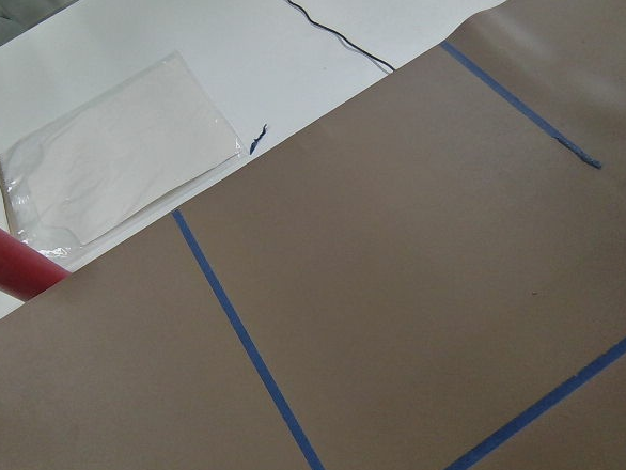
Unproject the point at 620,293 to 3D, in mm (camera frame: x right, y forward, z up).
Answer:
(283, 457, -54)

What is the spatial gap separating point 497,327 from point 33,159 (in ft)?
2.566

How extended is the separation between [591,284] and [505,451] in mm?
175

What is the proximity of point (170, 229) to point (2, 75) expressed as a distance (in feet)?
2.148

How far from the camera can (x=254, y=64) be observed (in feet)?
2.769

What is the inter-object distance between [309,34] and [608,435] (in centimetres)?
71.8

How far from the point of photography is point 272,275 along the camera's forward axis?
537mm

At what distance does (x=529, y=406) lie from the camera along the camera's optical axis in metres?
0.429

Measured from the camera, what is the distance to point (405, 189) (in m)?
0.554

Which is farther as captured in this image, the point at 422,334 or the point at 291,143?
the point at 291,143

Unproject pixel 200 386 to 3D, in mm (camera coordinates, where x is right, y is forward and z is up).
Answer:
(-113, 496, -151)

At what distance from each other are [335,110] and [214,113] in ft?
0.875

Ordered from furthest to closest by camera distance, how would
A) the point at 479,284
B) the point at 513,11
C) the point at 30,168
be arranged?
the point at 30,168 → the point at 513,11 → the point at 479,284

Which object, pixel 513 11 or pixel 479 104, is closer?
pixel 479 104

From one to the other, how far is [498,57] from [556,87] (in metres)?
0.080

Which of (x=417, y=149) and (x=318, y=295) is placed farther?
(x=417, y=149)

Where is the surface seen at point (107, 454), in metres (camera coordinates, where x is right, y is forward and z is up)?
(-0.201, 0.482, -0.215)

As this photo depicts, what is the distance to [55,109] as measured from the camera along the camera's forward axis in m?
0.892

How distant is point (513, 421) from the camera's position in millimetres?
426

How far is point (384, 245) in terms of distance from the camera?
0.527m

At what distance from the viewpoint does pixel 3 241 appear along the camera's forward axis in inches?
22.18

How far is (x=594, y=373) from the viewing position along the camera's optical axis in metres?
0.431

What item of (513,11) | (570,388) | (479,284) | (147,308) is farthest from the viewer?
(513,11)
